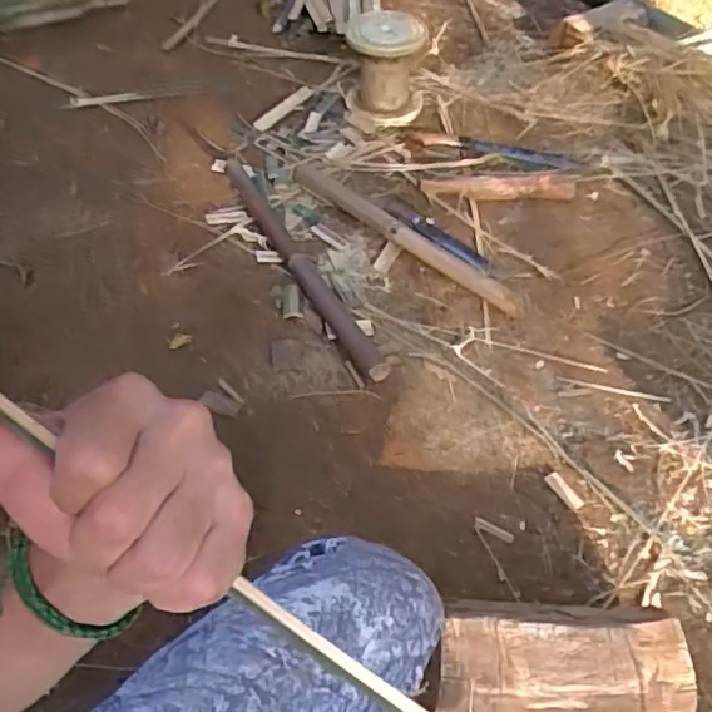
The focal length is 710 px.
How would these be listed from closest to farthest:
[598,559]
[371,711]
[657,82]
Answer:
[371,711], [598,559], [657,82]

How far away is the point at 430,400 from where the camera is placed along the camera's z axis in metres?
1.167

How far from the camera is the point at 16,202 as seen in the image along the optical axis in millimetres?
1549

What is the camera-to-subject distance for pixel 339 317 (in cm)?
129.0

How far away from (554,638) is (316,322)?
66.0cm

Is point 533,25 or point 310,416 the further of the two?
point 533,25

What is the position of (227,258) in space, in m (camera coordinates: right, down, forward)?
(-0.251, -0.190, 1.398)

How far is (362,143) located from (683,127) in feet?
2.595

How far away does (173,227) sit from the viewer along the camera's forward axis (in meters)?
1.476

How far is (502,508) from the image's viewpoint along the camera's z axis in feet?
3.456

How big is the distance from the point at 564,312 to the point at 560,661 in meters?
0.688

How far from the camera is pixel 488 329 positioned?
128.2 cm

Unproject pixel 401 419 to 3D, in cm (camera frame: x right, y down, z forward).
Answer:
(7.3, 10.1, 114.1)

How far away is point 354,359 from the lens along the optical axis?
1208 millimetres

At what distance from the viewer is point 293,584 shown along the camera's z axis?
609 mm

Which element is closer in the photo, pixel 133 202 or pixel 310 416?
pixel 310 416

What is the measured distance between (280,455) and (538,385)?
0.469m

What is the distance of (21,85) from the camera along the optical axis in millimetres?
1891

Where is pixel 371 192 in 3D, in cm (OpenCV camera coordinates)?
(3.5, -36.4, 159.1)

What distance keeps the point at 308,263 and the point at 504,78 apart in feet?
3.246

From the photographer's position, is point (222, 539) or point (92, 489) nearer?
point (92, 489)

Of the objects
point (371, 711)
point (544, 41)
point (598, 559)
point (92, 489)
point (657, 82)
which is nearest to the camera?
point (92, 489)

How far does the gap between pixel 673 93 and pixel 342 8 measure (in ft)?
4.160
